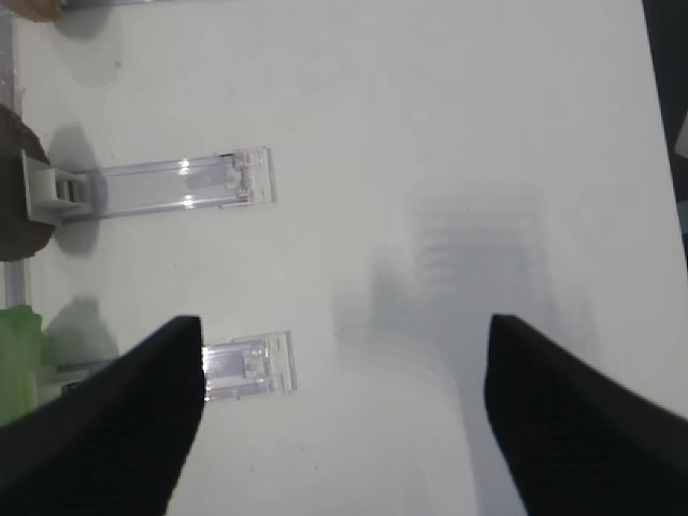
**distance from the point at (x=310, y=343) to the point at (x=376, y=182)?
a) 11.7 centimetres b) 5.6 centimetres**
a

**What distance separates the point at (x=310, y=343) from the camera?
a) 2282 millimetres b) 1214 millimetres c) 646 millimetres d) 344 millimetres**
d

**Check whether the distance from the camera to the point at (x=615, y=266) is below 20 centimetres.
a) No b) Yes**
a

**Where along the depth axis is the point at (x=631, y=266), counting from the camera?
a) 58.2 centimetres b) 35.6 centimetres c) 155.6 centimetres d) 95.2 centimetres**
b

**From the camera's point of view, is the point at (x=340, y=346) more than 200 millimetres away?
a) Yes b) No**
a

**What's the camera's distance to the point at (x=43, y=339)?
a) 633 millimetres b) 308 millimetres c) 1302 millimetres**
b

